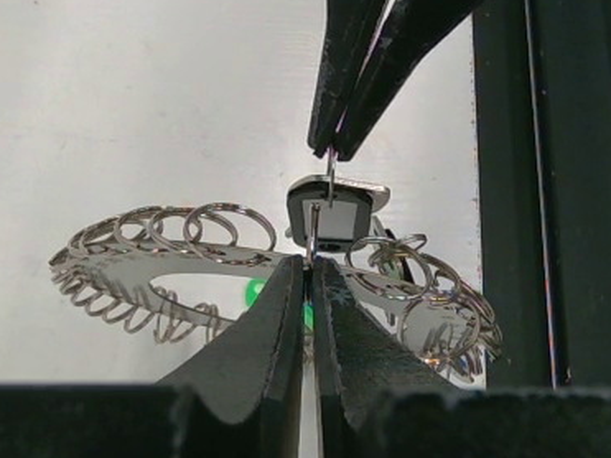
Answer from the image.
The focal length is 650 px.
Tell me the distance between the camera and point (353, 70). I need it in cm. A rough figure will do.
=> 13 cm
What's the distance to point (293, 172) from the camera position (cm)? A rough figure will do.
=> 35 cm
Estimate the camera's range to point (111, 109). I need it in cm. A rough figure will do.
=> 36 cm
What distance is point (242, 335) from the camera at (cm)? A rough figure will do.
=> 10 cm
how far is it point (293, 172) to point (219, 84)
I need it in cm. A rough figure will do.
=> 7 cm
